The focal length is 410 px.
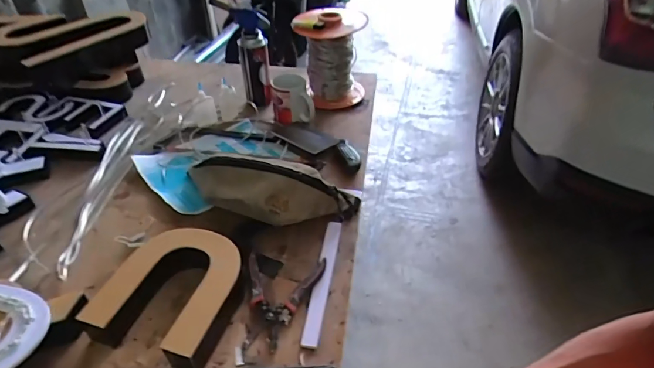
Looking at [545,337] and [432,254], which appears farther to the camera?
[432,254]

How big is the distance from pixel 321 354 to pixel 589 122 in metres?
1.173

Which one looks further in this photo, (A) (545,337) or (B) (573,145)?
(A) (545,337)

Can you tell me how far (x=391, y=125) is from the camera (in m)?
2.489

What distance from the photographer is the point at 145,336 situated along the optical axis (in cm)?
55.0

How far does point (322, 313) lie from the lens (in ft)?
1.888

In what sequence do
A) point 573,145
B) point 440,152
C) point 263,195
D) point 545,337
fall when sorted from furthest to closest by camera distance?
point 440,152, point 545,337, point 573,145, point 263,195

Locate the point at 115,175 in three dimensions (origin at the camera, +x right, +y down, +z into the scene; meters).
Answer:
(-0.416, -0.017, 0.801)

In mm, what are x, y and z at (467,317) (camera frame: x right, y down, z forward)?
(503, 477, 1447)

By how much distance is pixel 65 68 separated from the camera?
3.357ft

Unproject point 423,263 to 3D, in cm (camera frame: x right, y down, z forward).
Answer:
(39.2, 32.2, 164.2)

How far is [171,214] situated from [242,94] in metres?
0.420

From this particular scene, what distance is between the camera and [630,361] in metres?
0.381

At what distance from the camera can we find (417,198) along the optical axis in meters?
1.930

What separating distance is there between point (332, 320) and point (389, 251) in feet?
3.701

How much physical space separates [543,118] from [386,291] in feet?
2.711

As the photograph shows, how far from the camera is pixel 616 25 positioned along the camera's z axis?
3.747 ft

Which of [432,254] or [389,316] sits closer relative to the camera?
[389,316]

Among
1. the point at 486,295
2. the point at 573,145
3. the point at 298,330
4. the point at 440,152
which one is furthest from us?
the point at 440,152

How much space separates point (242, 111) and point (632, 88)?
1.127 m

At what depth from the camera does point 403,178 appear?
206.1 cm

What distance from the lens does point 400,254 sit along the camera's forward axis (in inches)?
65.60

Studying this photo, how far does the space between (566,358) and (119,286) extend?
21.33 inches
